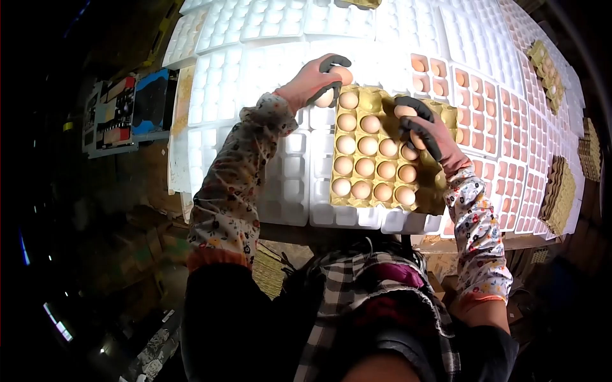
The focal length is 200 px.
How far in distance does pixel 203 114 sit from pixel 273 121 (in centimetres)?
34.8

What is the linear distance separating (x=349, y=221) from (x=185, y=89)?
71.1 cm

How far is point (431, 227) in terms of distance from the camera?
505mm

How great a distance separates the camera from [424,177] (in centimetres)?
39.9

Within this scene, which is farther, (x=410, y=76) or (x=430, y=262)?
(x=430, y=262)

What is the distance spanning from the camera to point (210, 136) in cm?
46.5

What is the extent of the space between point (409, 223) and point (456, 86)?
1.323ft

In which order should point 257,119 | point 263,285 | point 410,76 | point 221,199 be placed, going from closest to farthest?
point 221,199 < point 257,119 < point 410,76 < point 263,285

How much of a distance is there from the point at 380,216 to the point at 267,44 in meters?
0.551

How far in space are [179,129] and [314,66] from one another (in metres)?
0.553

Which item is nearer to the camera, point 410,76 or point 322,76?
point 322,76

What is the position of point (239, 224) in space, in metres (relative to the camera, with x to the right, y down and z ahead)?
(-0.101, 0.039, 0.229)

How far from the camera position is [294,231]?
687 millimetres

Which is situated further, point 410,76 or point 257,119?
point 410,76

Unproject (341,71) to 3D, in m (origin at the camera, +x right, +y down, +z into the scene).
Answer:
(0.038, -0.224, 0.306)

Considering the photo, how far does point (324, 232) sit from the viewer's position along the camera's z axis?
64.3cm

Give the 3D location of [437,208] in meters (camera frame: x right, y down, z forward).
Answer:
(0.296, 0.036, 0.430)

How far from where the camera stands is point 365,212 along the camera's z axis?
21.72 inches

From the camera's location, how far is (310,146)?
45.3 centimetres

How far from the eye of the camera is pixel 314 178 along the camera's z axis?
47.3 cm

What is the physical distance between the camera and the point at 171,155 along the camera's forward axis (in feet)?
1.834

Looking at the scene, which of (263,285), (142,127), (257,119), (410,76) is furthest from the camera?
(263,285)

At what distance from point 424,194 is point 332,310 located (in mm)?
341
